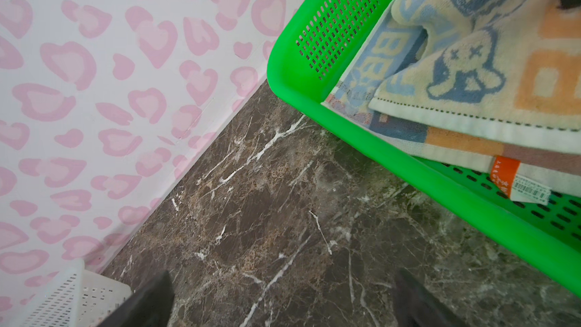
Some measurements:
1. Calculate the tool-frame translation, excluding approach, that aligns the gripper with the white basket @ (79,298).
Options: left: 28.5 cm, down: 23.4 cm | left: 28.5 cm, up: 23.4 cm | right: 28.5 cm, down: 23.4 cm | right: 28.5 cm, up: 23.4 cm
left: 28.5 cm, down: 23.4 cm
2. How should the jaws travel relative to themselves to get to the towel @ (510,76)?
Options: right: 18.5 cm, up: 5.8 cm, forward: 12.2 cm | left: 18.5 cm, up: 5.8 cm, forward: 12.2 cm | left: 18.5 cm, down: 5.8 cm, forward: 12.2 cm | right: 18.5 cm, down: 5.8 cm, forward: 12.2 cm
right: 18.5 cm, up: 5.8 cm, forward: 12.2 cm
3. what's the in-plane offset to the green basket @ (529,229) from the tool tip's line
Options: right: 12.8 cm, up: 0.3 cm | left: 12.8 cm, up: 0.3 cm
right: 12.8 cm, up: 0.3 cm
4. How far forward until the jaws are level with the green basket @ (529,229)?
2.5 cm
